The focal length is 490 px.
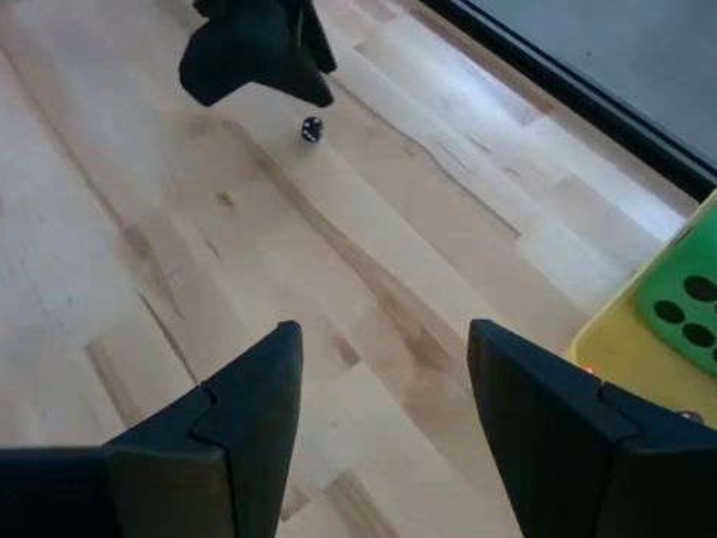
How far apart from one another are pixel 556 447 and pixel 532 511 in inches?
0.61

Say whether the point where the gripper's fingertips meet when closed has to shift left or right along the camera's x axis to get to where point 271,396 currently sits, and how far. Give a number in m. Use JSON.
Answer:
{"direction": "left", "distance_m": 0.022}

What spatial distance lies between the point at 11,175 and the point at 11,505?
0.41 metres

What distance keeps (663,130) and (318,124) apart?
0.26m

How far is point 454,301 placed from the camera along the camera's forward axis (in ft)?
1.04

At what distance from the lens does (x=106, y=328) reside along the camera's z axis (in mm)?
299

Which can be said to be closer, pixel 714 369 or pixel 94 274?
pixel 714 369

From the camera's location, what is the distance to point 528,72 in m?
0.42

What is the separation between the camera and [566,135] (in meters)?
0.39

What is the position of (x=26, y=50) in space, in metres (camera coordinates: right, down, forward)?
(-0.298, -0.196, 0.427)

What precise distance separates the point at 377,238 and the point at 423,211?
41 millimetres

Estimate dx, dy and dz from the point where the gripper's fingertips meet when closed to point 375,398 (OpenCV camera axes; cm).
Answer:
(0.1, 5.7, 17.4)

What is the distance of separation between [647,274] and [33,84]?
1.600 ft

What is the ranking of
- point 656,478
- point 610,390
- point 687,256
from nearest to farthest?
1. point 656,478
2. point 610,390
3. point 687,256

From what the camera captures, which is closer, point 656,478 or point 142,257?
point 656,478

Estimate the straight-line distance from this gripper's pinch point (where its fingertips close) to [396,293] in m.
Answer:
0.21

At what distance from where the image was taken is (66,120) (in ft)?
1.26

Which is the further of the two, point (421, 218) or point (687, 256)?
point (421, 218)

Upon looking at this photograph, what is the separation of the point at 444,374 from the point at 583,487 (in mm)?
230

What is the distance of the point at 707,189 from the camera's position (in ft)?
1.16

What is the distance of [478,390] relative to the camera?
10.0 centimetres

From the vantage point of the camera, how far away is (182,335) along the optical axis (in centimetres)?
29.9

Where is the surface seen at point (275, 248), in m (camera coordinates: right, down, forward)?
(-0.056, -0.014, 0.331)

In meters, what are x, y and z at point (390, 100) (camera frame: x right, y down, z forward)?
(0.027, -0.140, 0.404)

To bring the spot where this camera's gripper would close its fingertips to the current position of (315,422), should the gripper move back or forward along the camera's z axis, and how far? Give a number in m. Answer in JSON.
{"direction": "forward", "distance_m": 0.166}

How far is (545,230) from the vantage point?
0.34 meters

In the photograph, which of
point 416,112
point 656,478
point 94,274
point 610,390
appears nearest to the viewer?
point 656,478
